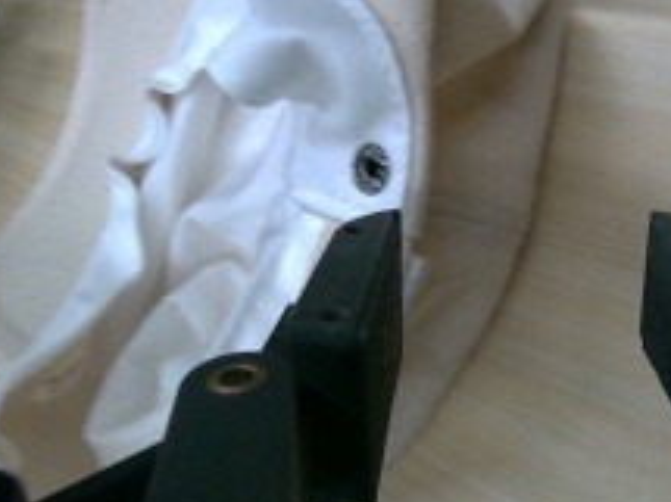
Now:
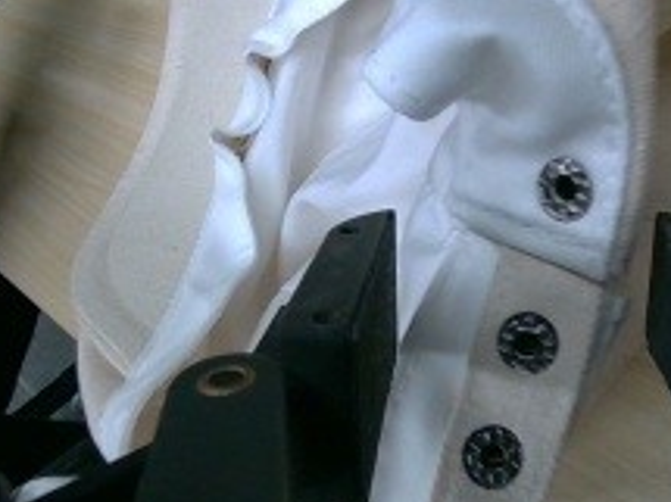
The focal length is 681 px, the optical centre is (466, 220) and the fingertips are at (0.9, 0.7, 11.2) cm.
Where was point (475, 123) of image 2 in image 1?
[306, 119]
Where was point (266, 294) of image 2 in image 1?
[150, 301]
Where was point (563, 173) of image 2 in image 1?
[371, 156]
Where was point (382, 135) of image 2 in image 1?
[261, 159]
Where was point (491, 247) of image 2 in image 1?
[317, 221]
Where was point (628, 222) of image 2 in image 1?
[415, 191]
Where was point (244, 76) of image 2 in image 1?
[145, 111]
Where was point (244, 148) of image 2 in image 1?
[140, 174]
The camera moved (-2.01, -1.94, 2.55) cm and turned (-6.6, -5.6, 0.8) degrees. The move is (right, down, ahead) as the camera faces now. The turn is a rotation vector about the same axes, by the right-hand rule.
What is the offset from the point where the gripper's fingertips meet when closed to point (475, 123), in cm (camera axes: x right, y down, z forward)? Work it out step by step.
Same point in image 1: (306, 119)
Lens distortion: small
With the camera's turn undone = (306, 119) rotated by (6.6, 5.6, -0.8) degrees = (370, 41)
Shift in x = 370 - 475 = -105 px
Pixels from centre = 370 - 466 = -96 px
Depth = (focal length * move right - pixels from centre * move ahead) / shift = (681 * (-2.01) - (-96) * 2.55) / (-105) = (-1368.81 - (-244.8)) / (-105) = -1124.01 / (-105) = 10.7 cm
Right of the camera = (x - centre x) * depth / focal length = (475 - 466) * 10.7 / 681 = 0.1 cm
Down from the camera = (y - centre y) * depth / focal length = (123 - 220) * 10.7 / 681 = -1.5 cm
From the fingertips = (right, down, depth) - fingertips = (0.1, -1.5, 10.7) - (0.9, 0.7, 11.2) = (-0.8, -2.2, -0.5) cm
Between the fingers? no
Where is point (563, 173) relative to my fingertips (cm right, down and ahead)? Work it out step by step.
Same point in image 1: (371, 156)
Lens distortion: small
With the camera's turn undone = (371, 156) rotated by (6.6, 5.6, -0.8) degrees = (436, 77)
Shift in x = 436 - 563 = -127 px
Pixels from centre = 436 - 466 = -30 px
Depth = (focal length * move right - pixels from centre * move ahead) / shift = (681 * (-2.01) - (-30) * 2.55) / (-127) = (-1368.81 - (-76.5)) / (-127) = -1292.31 / (-127) = 10.2 cm
Right of the camera = (x - centre x) * depth / focal length = (563 - 466) * 10.2 / 681 = 1.5 cm
Down from the camera = (y - centre y) * depth / focal length = (173 - 220) * 10.2 / 681 = -0.7 cm
From the fingertips = (right, down, depth) - fingertips = (1.5, -0.7, 10.2) - (0.9, 0.7, 11.2) = (0.6, -1.4, -1.0) cm
Between the fingers? maybe
